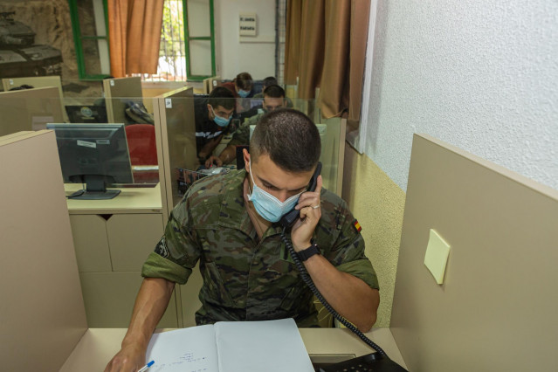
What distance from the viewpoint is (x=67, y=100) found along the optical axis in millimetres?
3273

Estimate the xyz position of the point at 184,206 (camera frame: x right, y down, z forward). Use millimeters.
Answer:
(-300, 65, 1170)

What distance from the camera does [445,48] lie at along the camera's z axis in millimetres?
921

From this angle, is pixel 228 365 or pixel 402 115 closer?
pixel 228 365

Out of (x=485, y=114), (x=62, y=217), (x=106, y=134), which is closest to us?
(x=485, y=114)

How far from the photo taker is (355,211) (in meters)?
1.88

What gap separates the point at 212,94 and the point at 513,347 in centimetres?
312

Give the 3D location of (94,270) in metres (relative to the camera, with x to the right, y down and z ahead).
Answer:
(-1.05, 0.48, 2.10)

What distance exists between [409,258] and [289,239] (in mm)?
374

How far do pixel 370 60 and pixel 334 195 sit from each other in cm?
70

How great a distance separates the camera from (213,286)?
1.20 meters

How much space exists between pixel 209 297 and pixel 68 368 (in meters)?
0.44

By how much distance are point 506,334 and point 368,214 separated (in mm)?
1128

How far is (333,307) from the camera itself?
100 centimetres

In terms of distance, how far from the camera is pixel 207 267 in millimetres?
1198

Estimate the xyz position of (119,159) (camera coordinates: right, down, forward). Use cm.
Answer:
(-93, -15, 214)

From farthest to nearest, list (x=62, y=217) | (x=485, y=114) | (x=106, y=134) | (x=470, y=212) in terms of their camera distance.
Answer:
(x=106, y=134)
(x=62, y=217)
(x=485, y=114)
(x=470, y=212)

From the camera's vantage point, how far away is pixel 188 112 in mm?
2342

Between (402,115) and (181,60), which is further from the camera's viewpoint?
(181,60)

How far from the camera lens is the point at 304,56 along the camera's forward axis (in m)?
2.58

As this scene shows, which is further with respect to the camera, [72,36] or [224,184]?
[72,36]

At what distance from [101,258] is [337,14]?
1.79m

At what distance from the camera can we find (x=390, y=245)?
52.8 inches
